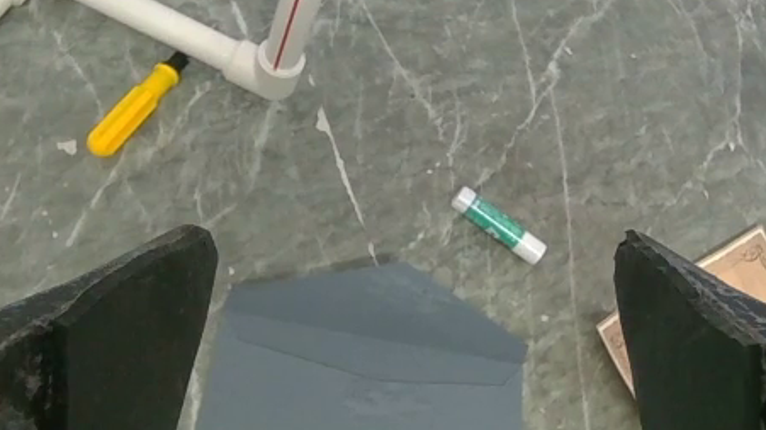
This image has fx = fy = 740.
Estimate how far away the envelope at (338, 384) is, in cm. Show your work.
Real span ≈ 22.0 cm
Edges: (208, 372), (521, 402)
Span in pixels = √((521 - 208)² + (402 - 372)²) = 314 px
Depth = focal length · real span / span in pixels = 740 · 22.0 / 314 = 51.8 cm
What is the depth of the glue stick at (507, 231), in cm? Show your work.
Real span ≈ 7.9 cm
Edges: (457, 195), (540, 255)
Span in pixels = √((540 - 457)² + (255 - 195)²) = 102 px
Depth = focal length · real span / span in pixels = 740 · 7.9 / 102 = 57.3 cm
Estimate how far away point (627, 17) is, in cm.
75.8
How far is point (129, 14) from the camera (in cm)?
51.8
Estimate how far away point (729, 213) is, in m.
0.694
